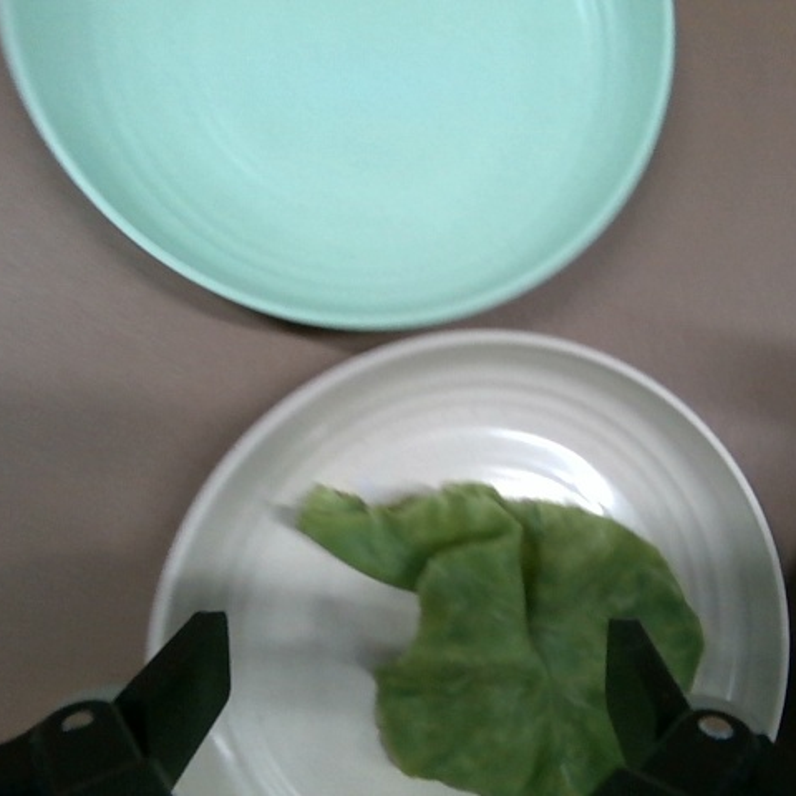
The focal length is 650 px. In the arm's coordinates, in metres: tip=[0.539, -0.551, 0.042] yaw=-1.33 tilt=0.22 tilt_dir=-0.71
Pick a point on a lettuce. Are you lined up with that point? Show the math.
Lettuce: at (506, 639)
Where the gripper would land: (403, 602)
Gap right in the picture ≈ 0.029 m
Gap up in the picture ≈ -0.008 m
Picture right, in the arm's axes = (cos(yaw), sin(yaw)) = (cos(-1.33), sin(-1.33)) = (0.238, -0.971)
Picture up, in the arm's axes = (-sin(yaw), cos(yaw)) = (0.971, 0.238)
Move = gap right · picture right + gap up · picture up = 0.029 · (0.238, -0.971) + (-0.008) · (0.971, 0.238) = (-0.001, -0.030) m
New position = tip + move = (0.539, -0.551) + (-0.001, -0.030) = (0.538, -0.581) m
Distance to move = √((-0.001)² + (-0.030)²) = 0.030 m
Lined up (within 0.02 m)? 0.030 ≥ 0.02, so no
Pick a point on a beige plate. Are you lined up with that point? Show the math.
Beige plate: at (471, 407)
Where the gripper would land: (403, 602)
Gap right in the picture ≈ 0.022 m
Gap up in the picture ≈ 0.063 m
Picture right, in the arm's axes = (cos(yaw), sin(yaw)) = (cos(-1.33), sin(-1.33)) = (0.238, -0.971)
Picture up, in the arm's axes = (-sin(yaw), cos(yaw)) = (0.971, 0.238)
Move = gap right · picture right + gap up · picture up = 0.022 · (0.238, -0.971) + 0.063 · (0.971, 0.238) = (0.066, -0.006) m
New position = tip + move = (0.539, -0.551) + (0.066, -0.006) = (0.605, -0.557) m
Distance to move = √(0.066² + (-0.006)²) = 0.066 m
Lined up (within 0.02 m)? 0.066 ≥ 0.02, so no
